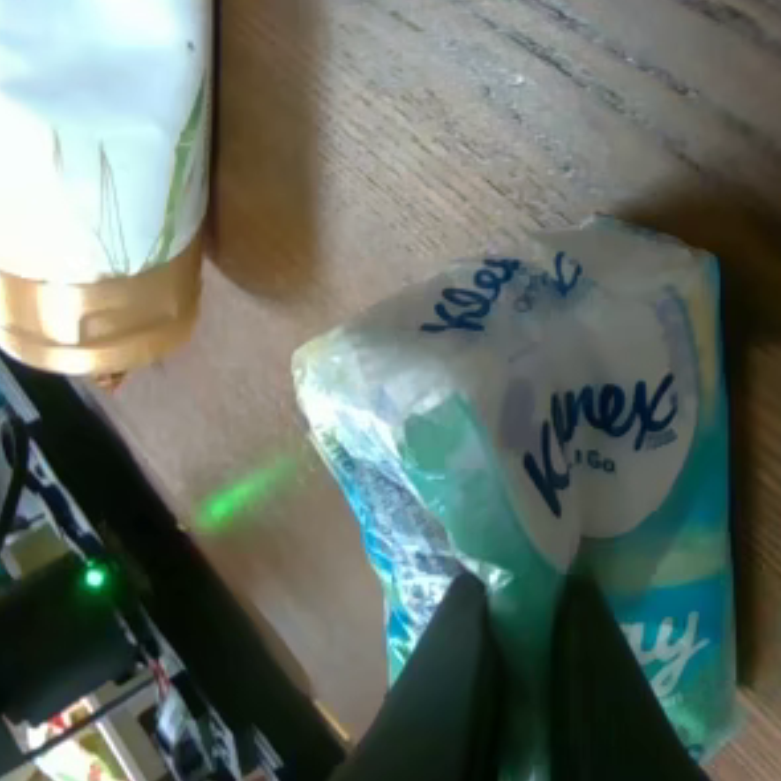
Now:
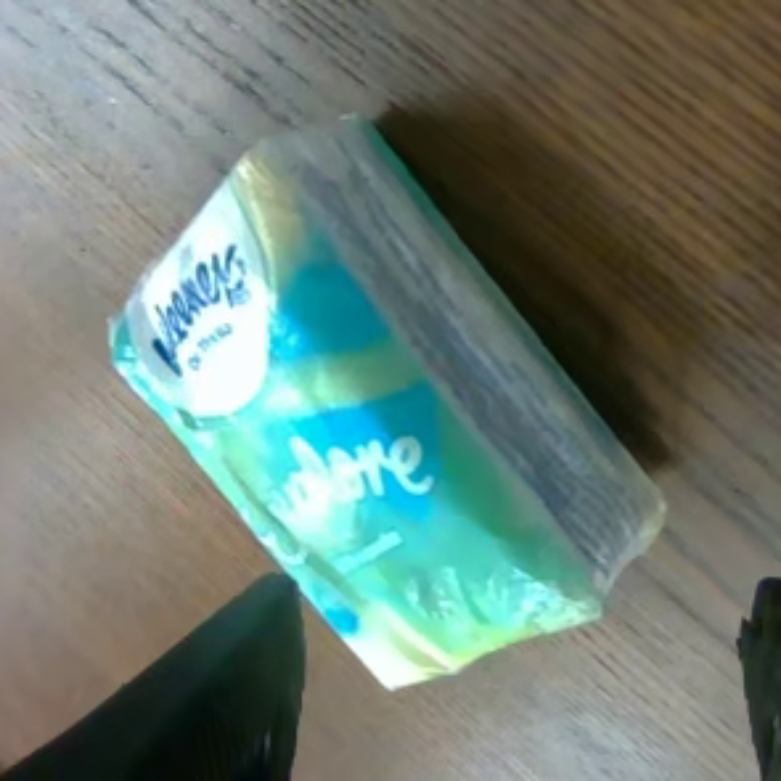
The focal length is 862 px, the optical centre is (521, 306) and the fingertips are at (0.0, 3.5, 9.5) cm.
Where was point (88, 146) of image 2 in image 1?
[489, 153]
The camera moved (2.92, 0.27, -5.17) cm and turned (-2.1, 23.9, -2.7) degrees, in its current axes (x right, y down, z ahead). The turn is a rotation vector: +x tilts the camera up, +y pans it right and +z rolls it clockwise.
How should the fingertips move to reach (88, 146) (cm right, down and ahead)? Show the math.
Match in image 1: (489, 153)
Lens distortion: small
Without the rotation = (489, 153) rotated by (2.1, -23.9, 2.7) degrees = (108, 90)
Disparity in y = 90 - 146 = -56 px
Pixels from centre = 90 - 306 = -216 px
Depth = (focal length * move down - pixels from centre * move ahead) / disparity = (862 * 0.27 - (-216) * (-5.17)) / (-56) = (232.74 - 1116.72) / (-56) = -883.98 / (-56) = 15.8 cm
Right of the camera = (x - centre x) * depth / focal length = (88 - 521) * 15.8 / 862 = -7.9 cm
Down from the camera = (y - centre y) * depth / focal length = (146 - 306) * 15.8 / 862 = -2.9 cm
From the fingertips = (right, down, depth) - fingertips = (-7.9, -2.9, 15.8) - (0.0, 3.5, 9.5) = (-7.9, -6.4, 6.3) cm
Would closing now pinch that exact spot? no
